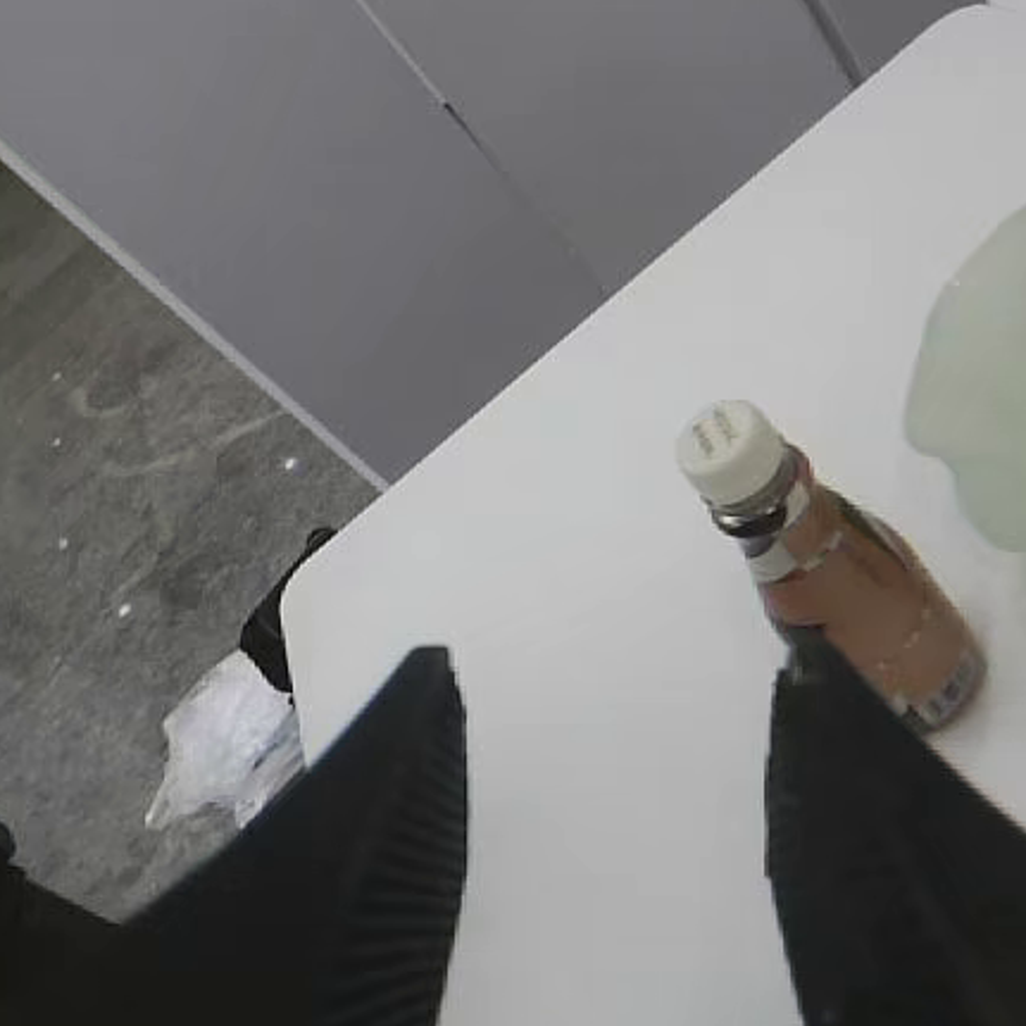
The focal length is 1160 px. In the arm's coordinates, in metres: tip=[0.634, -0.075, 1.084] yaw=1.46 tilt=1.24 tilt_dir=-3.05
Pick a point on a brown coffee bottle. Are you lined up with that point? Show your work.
Brown coffee bottle: at (846, 572)
Going straight down, the gripper lands: below the picture
Gap right in the picture ≈ -0.033 m
Gap up in the picture ≈ 0.173 m
Picture right, in the arm's axes = (cos(yaw), sin(yaw)) = (cos(1.46), sin(1.46)) = (0.111, 0.994)
Picture up, in the arm's axes = (-sin(yaw), cos(yaw)) = (-0.994, 0.111)
Move = gap right * picture right + gap up * picture up = -0.033 * (0.111, 0.994) + 0.173 * (-0.994, 0.111) = (-0.176, -0.014) m
Goal = tip + move = (0.634, -0.075) + (-0.176, -0.014) = (0.458, -0.089) m
Distance to move = sqrt((-0.176)^2 + (-0.014)^2) = 0.177 m
Lined up (within 0.02 m)? 0.177 >= 0.02, so no
